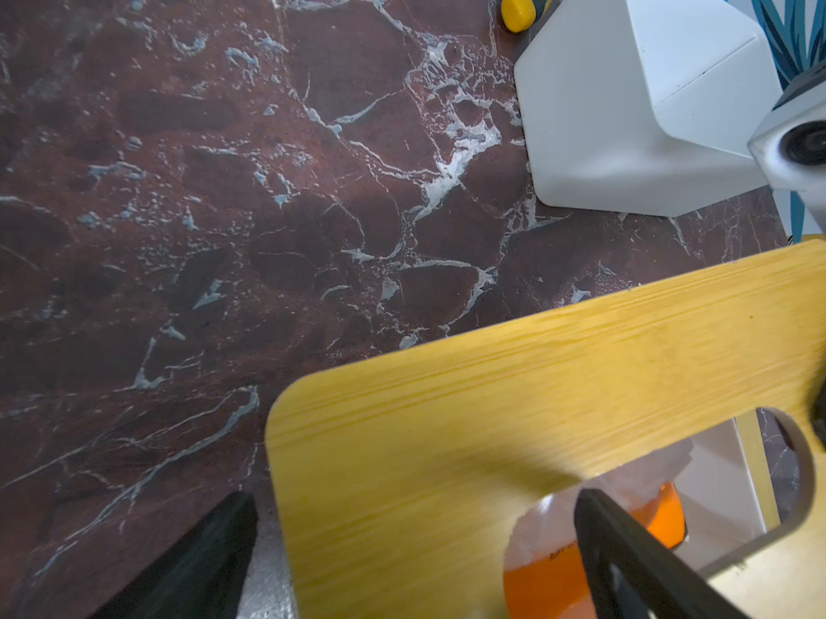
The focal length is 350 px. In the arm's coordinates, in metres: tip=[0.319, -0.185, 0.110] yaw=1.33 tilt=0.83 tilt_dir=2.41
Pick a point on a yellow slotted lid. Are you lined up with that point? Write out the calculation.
Yellow slotted lid: at (537, 386)
Where the gripper would land if lowered straight down: (415, 504)
Error right in the image ≈ 0.027 m
Error up in the image ≈ 0.029 m
Image right, in the arm's axes = (cos(yaw), sin(yaw)) = (cos(1.33), sin(1.33)) = (0.238, 0.971)
Image up, in the arm's axes = (-sin(yaw), cos(yaw)) = (-0.971, 0.238)
Move = error right × image right + error up × image up = 0.027 × (0.238, 0.971) + 0.029 × (-0.971, 0.238) = (-0.022, 0.033) m
Goal = tip + move = (0.319, -0.185) + (-0.022, 0.033) = (0.297, -0.152) m
Length of the move = √((-0.022)² + 0.033²) = 0.040 m
Lined up (within 0.02 m)? 0.040 ≥ 0.02, so no
